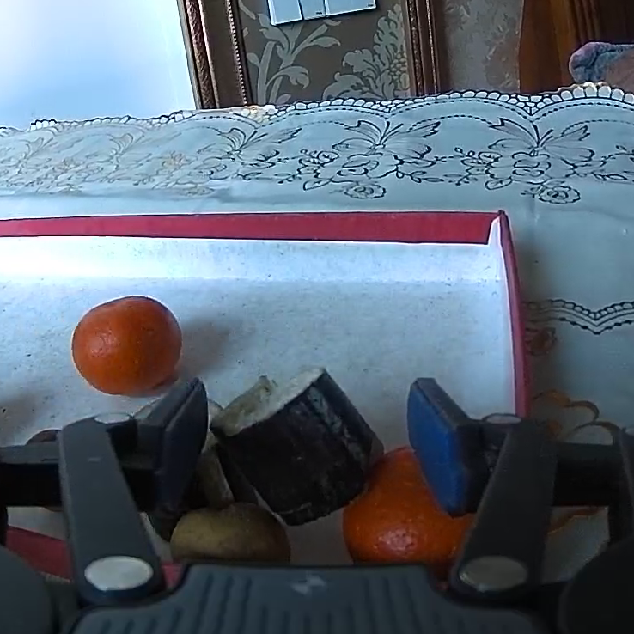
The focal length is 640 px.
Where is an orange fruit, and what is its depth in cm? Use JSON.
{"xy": [127, 343], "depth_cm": 22.7}
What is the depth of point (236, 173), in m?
0.472
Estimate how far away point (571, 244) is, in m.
0.307
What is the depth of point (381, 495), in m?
0.146
